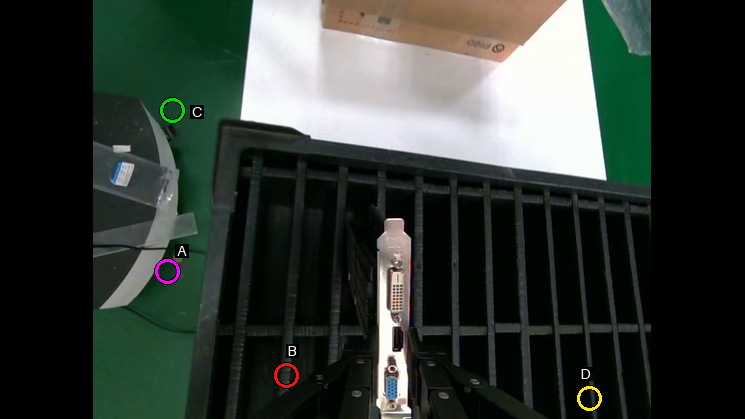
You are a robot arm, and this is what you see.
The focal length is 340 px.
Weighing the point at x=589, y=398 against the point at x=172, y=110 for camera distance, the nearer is the point at x=589, y=398.
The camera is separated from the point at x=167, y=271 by 1003 mm.
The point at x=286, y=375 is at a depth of 284 mm.
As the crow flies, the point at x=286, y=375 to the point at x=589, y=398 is 309 mm.
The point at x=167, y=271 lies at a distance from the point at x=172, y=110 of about 510 mm.
